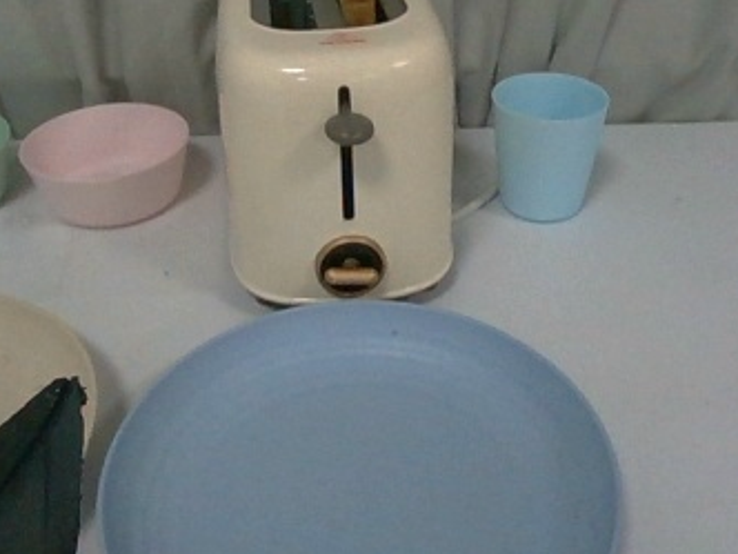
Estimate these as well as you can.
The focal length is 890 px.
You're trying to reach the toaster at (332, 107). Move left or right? Left
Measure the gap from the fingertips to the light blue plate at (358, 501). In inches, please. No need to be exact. Approximately 13 inches
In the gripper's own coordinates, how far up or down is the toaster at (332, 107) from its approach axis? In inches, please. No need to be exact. Down 5 inches
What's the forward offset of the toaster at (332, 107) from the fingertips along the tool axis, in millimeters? Approximately 338 millimeters
